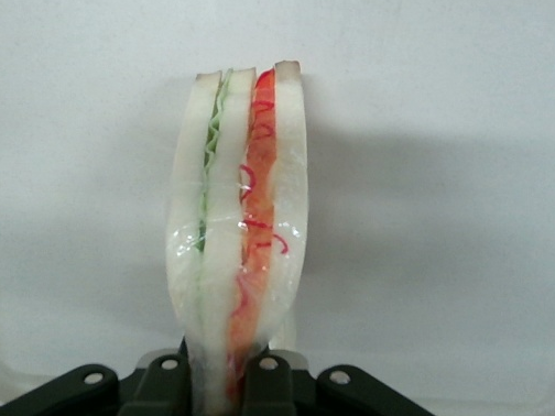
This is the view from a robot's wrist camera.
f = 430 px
<question>Not the pixel distance, the real one: how far is the sandwich at (240, 242) from the spot at (8, 281)? (Unit: centimetres)</question>
<answer>18.7</answer>
<question>What's the depth to the sandwich at (240, 242)? (Unit: centimetres)</question>
<answer>13.4</answer>
<question>What is the direct line distance between the spot at (441, 135) and the spot at (482, 139)? (Unit: centimetres)</question>
<answer>2.2</answer>
<question>Is the spot at (218, 26) more than 10 cm from where the picture was taken?</question>
<answer>Yes</answer>
<question>how far between the spot at (447, 185) and the spot at (218, 26)
(Unit: centimetres)</question>
<answer>14.3</answer>
<question>Does the spot at (8, 281) lie beyond 10 cm of the camera?</question>
<answer>Yes</answer>
<question>What's the distance to the spot at (336, 389) from the camera position? (Unit: centimetres)</question>
<answer>10.7</answer>
<question>Work out how far the spot at (378, 339) is from the camera's viewpoint. (Unit: centimetres)</question>
<answer>26.2</answer>
